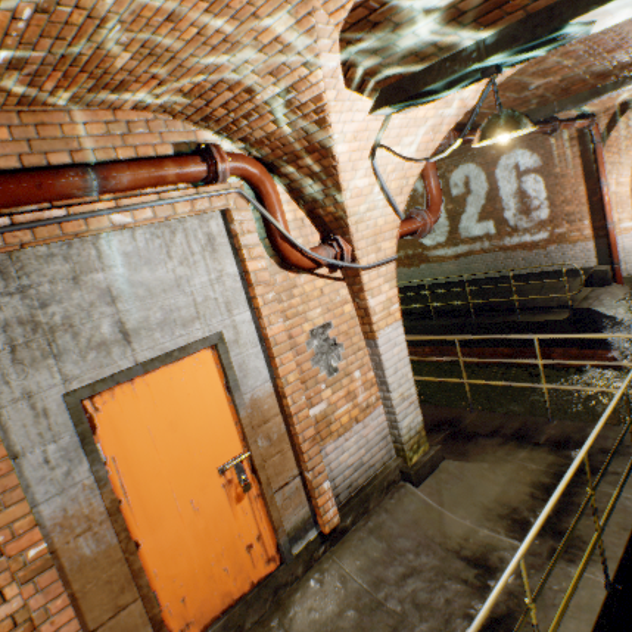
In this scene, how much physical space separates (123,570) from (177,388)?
1303 mm

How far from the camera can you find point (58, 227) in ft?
10.3

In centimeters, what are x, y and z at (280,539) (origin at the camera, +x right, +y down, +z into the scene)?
(-31, 201, 428)

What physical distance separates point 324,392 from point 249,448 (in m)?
1.06

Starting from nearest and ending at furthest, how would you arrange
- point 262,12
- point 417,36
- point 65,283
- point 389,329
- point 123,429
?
point 262,12 → point 417,36 → point 65,283 → point 123,429 → point 389,329

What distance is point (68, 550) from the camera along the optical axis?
3183 mm

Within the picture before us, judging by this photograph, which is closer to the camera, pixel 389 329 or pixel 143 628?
pixel 143 628

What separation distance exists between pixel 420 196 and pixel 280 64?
1266 cm

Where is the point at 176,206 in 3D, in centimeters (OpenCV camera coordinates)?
(-108, -85, 368)

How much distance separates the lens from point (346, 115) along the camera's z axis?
369 cm

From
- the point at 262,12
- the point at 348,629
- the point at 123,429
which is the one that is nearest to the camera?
the point at 262,12

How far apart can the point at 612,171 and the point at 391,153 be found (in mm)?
9261

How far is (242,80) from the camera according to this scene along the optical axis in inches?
129

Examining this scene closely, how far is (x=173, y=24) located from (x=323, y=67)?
980 millimetres

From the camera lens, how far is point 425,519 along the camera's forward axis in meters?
5.01

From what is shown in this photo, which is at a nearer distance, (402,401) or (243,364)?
(243,364)

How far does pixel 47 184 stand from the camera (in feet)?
10.1

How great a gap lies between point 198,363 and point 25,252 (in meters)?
1.43

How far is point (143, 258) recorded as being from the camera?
3.59 metres

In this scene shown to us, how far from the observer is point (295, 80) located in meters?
3.24

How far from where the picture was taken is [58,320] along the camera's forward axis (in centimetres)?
319

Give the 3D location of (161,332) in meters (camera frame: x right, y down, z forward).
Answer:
(-1.17, 0.12, 3.65)

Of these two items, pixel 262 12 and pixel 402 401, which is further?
pixel 402 401
